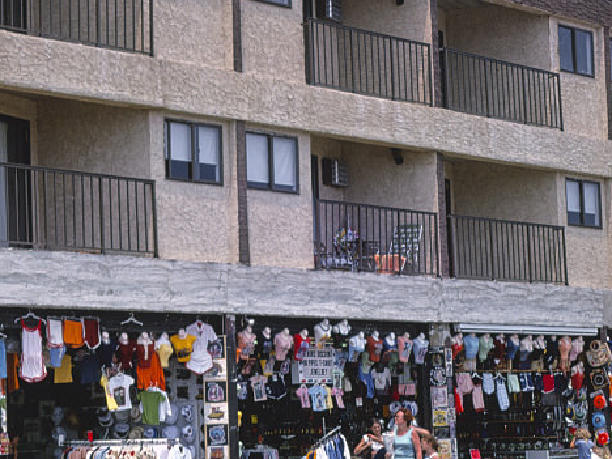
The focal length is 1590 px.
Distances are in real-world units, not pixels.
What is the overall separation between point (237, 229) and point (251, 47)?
2.88 m

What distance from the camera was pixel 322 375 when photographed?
25.0 m

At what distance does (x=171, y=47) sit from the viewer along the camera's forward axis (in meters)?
23.1

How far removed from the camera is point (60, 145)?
23.4 meters

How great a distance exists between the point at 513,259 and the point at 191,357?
9.58m

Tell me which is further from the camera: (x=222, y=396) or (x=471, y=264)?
(x=471, y=264)

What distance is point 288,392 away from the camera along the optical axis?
25743mm

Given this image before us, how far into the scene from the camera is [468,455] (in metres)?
29.3

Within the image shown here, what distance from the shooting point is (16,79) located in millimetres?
20709

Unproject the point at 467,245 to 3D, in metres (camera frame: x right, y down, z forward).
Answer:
(3.07, 0.30, 30.54)

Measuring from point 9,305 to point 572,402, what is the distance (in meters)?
13.3

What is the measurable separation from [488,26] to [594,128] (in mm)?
2907

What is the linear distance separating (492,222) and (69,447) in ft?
36.2

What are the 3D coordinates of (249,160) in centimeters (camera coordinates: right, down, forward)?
(-87, -106, 2425)

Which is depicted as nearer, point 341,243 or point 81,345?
point 81,345

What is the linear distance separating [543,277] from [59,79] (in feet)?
40.0

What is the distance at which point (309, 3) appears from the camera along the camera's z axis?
91.5 ft

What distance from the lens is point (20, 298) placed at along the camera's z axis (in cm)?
2024

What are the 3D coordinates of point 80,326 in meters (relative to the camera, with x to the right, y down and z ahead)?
(-3.01, 1.29, 21.13)

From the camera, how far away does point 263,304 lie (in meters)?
23.8
